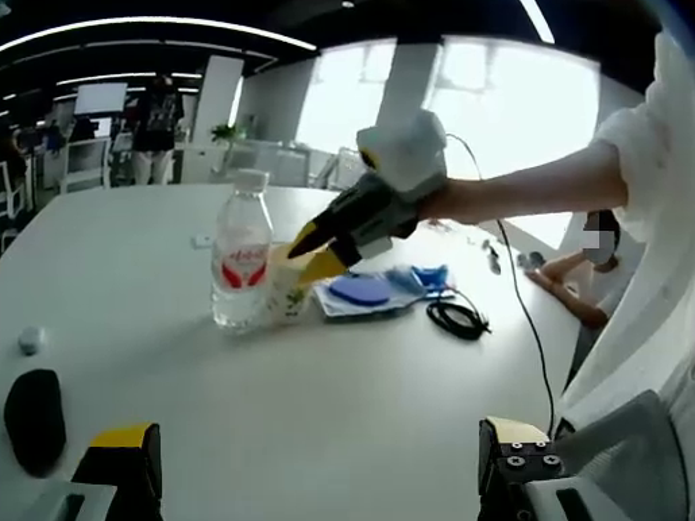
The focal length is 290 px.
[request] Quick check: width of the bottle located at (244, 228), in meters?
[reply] 0.054 m.
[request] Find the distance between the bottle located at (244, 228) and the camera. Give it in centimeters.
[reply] 25.1 cm.
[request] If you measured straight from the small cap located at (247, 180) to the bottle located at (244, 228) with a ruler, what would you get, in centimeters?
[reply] 4.5 cm.
